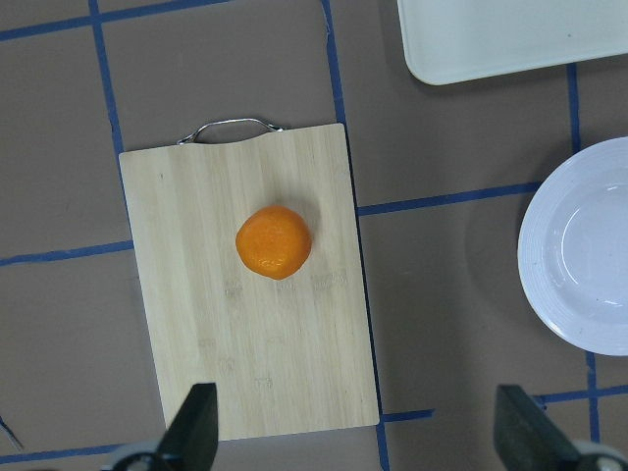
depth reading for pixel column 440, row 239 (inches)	19.5
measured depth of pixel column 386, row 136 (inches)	19.0
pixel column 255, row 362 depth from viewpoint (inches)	20.1
